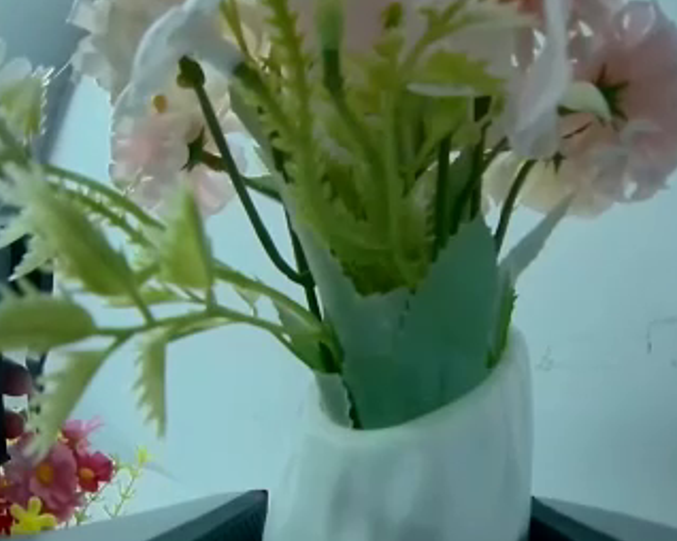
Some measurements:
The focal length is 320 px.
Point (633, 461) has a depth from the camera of 10.0 cm.
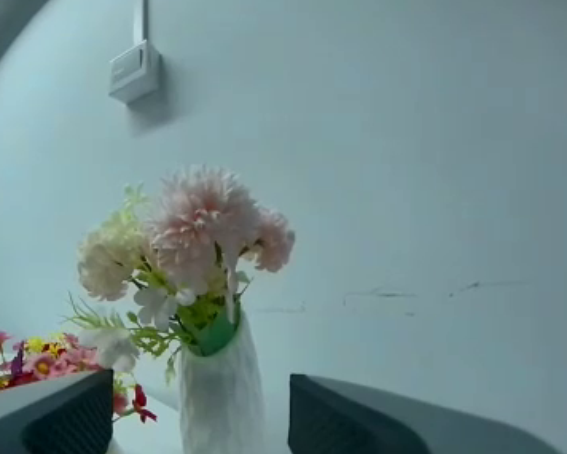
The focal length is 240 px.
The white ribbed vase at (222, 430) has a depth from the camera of 13.5 cm.
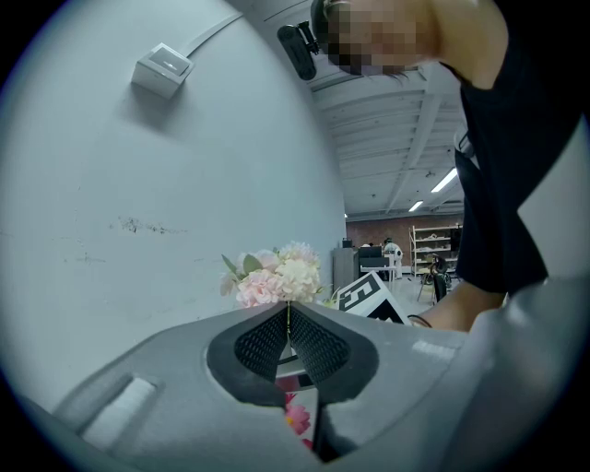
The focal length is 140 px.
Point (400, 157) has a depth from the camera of 190.5 cm.
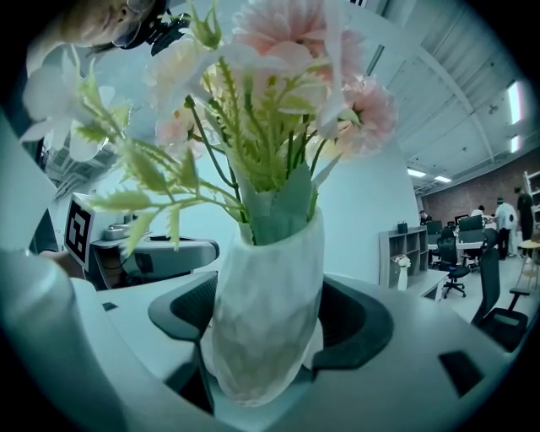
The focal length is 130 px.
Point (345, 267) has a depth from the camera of 107.5 cm.
